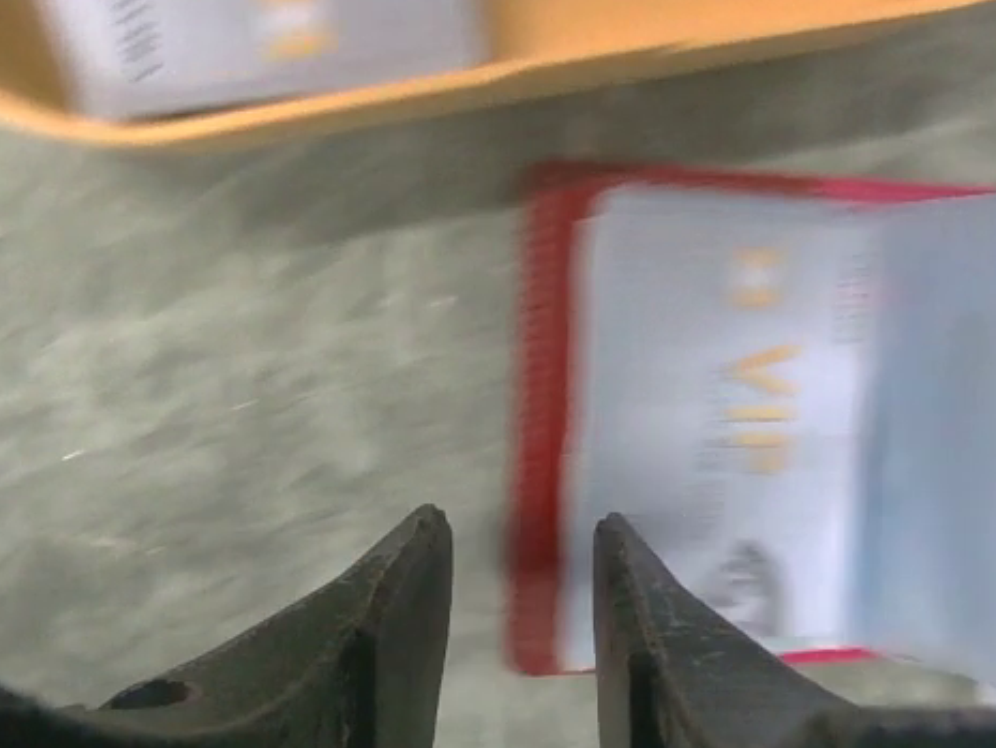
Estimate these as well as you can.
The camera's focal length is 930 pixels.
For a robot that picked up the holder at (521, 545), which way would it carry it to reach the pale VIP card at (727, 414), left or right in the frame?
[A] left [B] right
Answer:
[B]
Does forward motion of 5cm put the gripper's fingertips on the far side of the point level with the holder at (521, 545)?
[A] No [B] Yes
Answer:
[B]
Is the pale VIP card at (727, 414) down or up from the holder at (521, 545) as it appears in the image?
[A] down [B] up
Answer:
[B]
